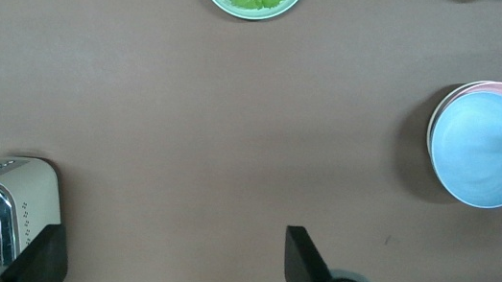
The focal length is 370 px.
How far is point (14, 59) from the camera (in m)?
0.663
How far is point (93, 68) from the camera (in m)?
0.666
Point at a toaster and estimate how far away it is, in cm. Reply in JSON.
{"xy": [2, 199], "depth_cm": 49.7}
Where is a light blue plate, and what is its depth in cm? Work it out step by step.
Location: (467, 132)
Edges: (466, 94), (466, 203)
Apparent size = 203 − 94 = 109 px
Actual size ≈ 19.5 cm
Depth = focal length × actual size / apparent size = 370 × 19.5 / 109 = 66.2 cm
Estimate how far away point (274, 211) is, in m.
0.682
